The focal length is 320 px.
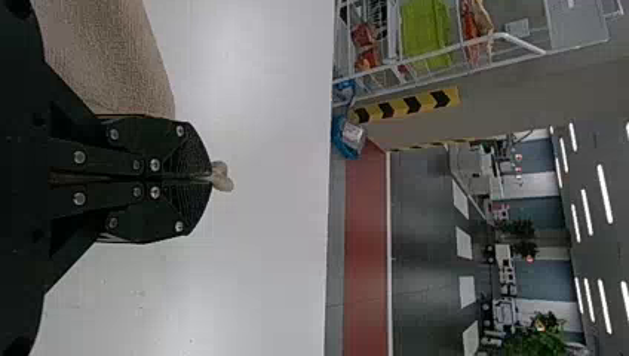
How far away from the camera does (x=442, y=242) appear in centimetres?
506.3

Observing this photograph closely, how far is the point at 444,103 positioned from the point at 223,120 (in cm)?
208.1

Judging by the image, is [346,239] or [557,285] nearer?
[346,239]

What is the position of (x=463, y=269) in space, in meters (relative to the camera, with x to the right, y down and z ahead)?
(2.846, 1.827, 6.329)

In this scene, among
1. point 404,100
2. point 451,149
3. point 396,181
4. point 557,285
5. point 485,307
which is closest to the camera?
point 404,100

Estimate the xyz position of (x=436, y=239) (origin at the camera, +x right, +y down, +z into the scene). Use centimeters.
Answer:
(171.5, 91.8, 469.4)

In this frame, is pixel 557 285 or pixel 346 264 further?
pixel 557 285

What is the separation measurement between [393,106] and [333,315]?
1486 millimetres

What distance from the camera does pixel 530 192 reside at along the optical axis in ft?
36.723

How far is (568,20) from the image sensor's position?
4.702ft

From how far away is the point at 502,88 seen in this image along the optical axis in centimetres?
196.1

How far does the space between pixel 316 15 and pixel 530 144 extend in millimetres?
12337

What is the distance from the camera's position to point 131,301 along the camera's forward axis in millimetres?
235

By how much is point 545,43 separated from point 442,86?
579mm

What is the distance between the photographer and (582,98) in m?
2.027

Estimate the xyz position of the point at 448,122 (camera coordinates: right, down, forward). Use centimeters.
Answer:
(97.7, -41.1, 242.8)

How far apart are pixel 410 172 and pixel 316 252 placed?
3671 millimetres

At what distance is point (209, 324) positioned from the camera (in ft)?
0.947

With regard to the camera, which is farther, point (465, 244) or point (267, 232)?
point (465, 244)

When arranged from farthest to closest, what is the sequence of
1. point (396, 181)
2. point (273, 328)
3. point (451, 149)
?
point (451, 149) → point (396, 181) → point (273, 328)

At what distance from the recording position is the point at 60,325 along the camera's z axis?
0.198 metres

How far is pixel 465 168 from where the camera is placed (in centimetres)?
676.8

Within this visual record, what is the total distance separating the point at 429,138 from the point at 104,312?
2754 mm
